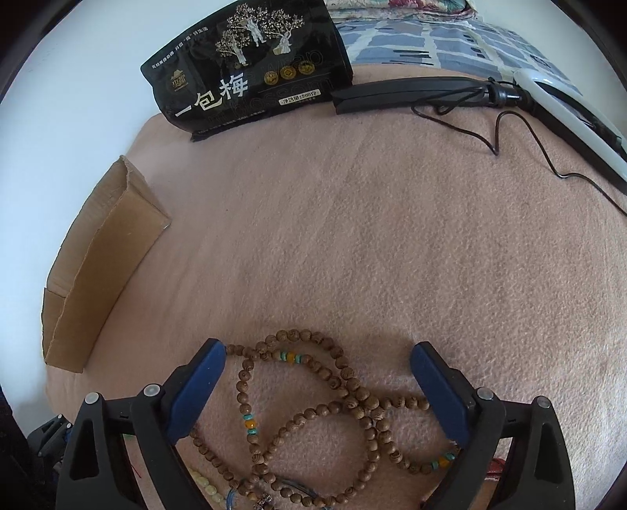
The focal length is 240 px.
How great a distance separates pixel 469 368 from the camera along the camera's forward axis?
0.317ft

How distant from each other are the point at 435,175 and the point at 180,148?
336mm

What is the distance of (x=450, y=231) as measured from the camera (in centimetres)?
12.7

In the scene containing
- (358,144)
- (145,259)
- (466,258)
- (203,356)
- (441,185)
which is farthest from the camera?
(145,259)

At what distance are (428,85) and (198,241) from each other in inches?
9.91

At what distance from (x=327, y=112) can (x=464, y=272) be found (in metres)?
0.20

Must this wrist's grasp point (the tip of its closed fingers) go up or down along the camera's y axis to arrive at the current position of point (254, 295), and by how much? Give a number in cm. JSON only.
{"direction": "up", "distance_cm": 2.2}

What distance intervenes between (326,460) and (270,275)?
0.376ft

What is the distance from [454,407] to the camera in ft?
0.21

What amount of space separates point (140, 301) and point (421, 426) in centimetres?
24.0

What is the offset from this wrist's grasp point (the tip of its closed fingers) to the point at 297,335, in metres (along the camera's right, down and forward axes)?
(-0.011, -0.003, -0.004)

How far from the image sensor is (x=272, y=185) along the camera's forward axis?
0.18 meters

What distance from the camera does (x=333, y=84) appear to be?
0.19m

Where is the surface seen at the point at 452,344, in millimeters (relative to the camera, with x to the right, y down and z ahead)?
(69, 36, 104)

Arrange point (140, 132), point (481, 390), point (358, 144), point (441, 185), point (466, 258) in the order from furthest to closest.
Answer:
point (140, 132), point (358, 144), point (441, 185), point (466, 258), point (481, 390)

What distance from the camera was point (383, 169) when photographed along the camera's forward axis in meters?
0.16

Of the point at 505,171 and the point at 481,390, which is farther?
the point at 505,171

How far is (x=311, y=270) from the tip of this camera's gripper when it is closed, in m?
0.04

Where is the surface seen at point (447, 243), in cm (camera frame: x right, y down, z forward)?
(7.7, -1.7, 12.5)

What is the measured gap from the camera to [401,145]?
0.16 meters

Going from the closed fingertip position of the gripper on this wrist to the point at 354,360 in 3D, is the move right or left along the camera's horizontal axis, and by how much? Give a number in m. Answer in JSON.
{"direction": "right", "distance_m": 0.019}

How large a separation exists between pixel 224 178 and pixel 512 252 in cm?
24.2

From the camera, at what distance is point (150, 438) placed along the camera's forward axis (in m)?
0.04

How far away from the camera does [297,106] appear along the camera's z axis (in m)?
0.22

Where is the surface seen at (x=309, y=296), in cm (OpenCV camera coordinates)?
(-0.3, 1.4, 13.7)

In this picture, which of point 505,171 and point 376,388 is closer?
point 376,388
